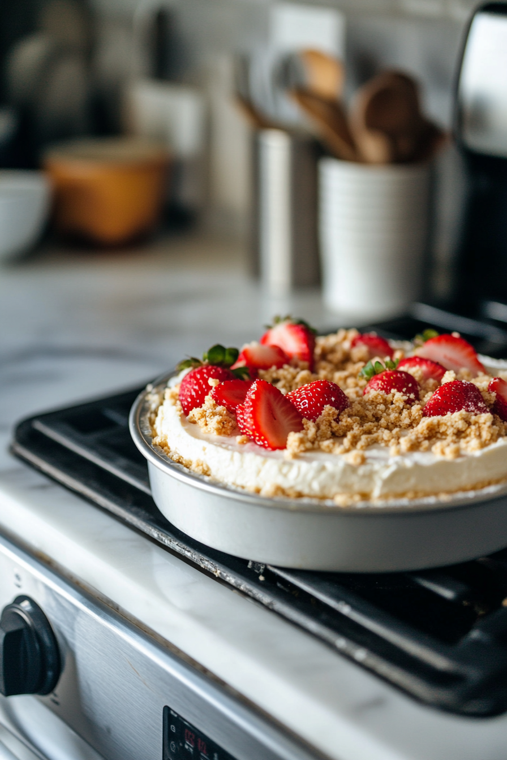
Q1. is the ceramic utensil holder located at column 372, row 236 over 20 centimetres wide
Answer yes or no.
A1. no

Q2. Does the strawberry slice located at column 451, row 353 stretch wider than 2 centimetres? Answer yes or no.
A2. yes

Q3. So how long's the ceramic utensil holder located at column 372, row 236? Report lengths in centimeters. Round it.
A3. 15 centimetres

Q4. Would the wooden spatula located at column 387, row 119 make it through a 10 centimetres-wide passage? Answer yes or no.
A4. yes

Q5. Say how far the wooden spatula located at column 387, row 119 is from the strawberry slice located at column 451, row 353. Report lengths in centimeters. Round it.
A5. 37 centimetres

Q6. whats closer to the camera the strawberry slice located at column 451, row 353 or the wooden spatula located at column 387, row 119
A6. the strawberry slice

